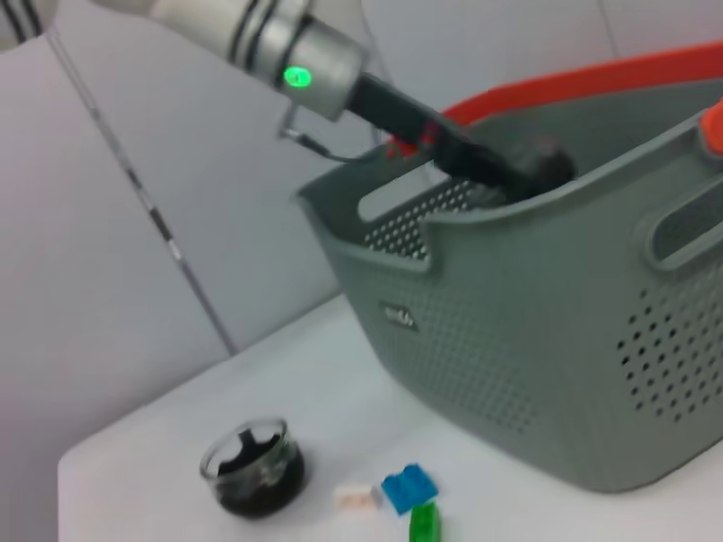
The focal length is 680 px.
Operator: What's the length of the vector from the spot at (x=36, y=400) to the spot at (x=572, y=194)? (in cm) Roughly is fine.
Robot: 74 cm.
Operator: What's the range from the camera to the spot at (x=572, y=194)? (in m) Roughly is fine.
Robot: 0.32 m.
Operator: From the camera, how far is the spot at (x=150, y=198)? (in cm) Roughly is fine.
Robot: 84 cm.
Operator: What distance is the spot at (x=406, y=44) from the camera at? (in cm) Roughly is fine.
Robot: 85 cm.
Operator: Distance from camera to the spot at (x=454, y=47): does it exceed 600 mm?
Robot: Yes.
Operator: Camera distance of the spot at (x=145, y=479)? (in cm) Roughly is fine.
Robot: 69 cm.
